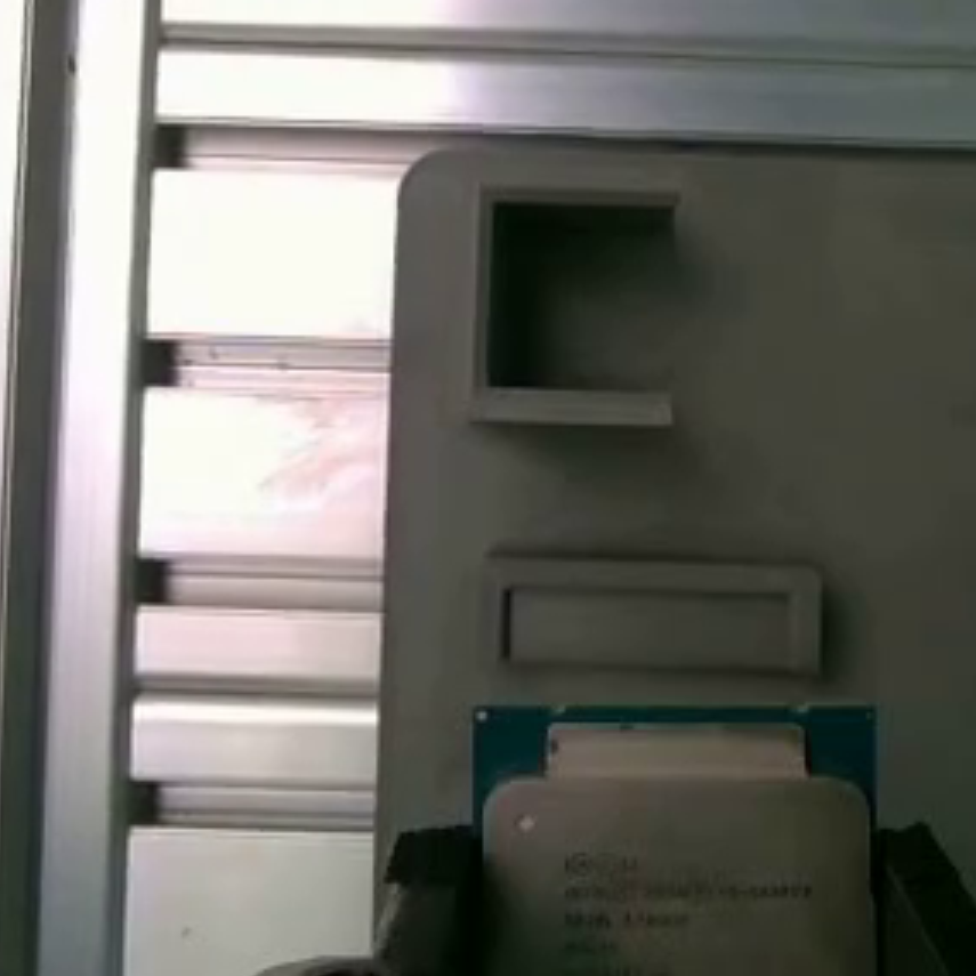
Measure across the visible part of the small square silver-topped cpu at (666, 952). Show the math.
Real span ≈ 4.1 cm
Edge pixels: (488, 952), (874, 952)
Span in pixels = 874 - 488 = 386 px
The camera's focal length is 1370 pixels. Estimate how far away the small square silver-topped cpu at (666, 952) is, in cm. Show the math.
Depth = focal length × real span / span in pixels = 1370 × 4.1 / 386 = 14.6 cm
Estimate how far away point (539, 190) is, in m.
0.206
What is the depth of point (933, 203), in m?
0.245
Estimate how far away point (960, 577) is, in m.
0.242
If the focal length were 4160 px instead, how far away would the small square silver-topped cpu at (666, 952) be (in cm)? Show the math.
Depth = focal length × real span / span in pixels = 4160 × 4.1 / 386 = 44.2 cm
